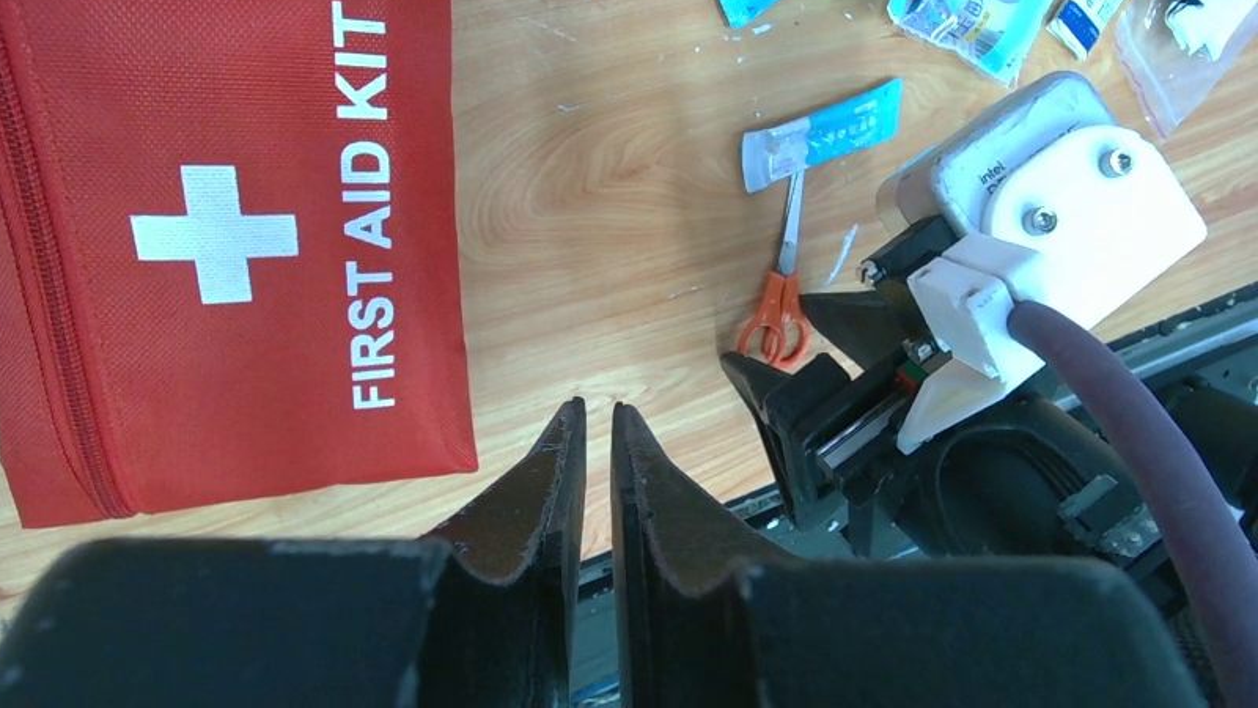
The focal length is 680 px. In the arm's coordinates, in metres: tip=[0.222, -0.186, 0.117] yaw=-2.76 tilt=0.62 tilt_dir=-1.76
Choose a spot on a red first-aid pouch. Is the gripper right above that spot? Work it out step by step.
Red first-aid pouch: pixel (191, 103)
Where the gripper would land: (487, 278)
Gap right in the picture ≈ -0.076 m
Gap up in the picture ≈ 0.062 m
Picture right, in the arm's axes = (cos(yaw), sin(yaw)) = (cos(-2.76), sin(-2.76)) = (-0.928, -0.372)
Picture up, in the arm's axes = (-sin(yaw), cos(yaw)) = (0.372, -0.928)
Move = gap right × picture right + gap up × picture up = -0.076 × (-0.928, -0.372) + 0.062 × (0.372, -0.928) = (0.094, -0.029) m
New position = tip + move = (0.222, -0.186) + (0.094, -0.029) = (0.316, -0.215) m
Length of the move = √(0.094² + (-0.029)²) = 0.098 m
Lined up (within 0.02 m)? 0.098 ≥ 0.02, so no
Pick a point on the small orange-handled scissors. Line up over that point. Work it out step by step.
Small orange-handled scissors: pixel (779, 313)
Where the gripper would land: (487, 278)
Gap right in the picture ≈ 0.127 m
Gap up in the picture ≈ -0.027 m
Picture right, in the arm's axes = (cos(yaw), sin(yaw)) = (cos(-2.76), sin(-2.76)) = (-0.928, -0.372)
Picture up, in the arm's axes = (-sin(yaw), cos(yaw)) = (0.372, -0.928)
Move = gap right × picture right + gap up × picture up = 0.127 × (-0.928, -0.372) + (-0.027) × (0.372, -0.928) = (-0.128, -0.022) m
New position = tip + move = (0.222, -0.186) + (-0.128, -0.022) = (0.094, -0.208) m
Length of the move = √((-0.128)² + (-0.022)²) = 0.130 m
Lined up to begin with (within 0.02 m)? 0.130 ≥ 0.02, so no
